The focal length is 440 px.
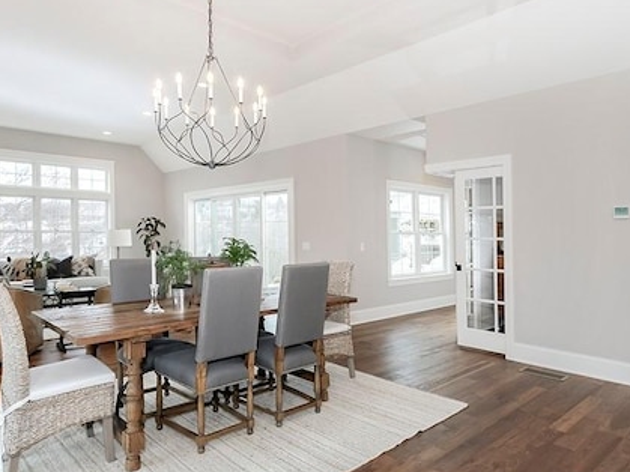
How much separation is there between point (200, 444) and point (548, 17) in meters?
4.10

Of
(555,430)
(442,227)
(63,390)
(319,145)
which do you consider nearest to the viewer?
(63,390)

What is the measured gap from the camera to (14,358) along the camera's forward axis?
2.18 meters

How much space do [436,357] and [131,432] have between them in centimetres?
322

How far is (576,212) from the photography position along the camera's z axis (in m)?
4.19

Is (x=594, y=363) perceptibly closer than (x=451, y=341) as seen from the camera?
Yes

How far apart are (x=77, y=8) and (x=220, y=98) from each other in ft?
8.23

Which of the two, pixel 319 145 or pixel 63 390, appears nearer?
pixel 63 390

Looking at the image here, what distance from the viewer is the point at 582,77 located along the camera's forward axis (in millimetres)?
4104

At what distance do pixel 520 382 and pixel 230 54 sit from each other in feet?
14.2

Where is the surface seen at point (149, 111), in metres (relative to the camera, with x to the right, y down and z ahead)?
(-2.80, -2.08, 7.44)

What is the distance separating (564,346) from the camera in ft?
13.9

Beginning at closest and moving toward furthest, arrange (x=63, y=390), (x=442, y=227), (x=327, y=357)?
(x=63, y=390) < (x=327, y=357) < (x=442, y=227)

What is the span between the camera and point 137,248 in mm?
10190

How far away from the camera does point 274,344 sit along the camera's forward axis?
10.3 feet

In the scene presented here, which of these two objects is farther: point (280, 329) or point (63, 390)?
point (280, 329)

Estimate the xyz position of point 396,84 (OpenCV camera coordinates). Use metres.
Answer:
(0.91, -1.70, 5.10)

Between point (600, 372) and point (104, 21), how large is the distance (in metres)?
5.60

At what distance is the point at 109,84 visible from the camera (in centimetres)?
603

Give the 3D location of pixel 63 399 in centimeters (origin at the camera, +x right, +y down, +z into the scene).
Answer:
(-134, 87, 227)

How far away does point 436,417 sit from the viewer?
310 centimetres

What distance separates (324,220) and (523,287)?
294cm

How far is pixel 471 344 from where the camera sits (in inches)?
197
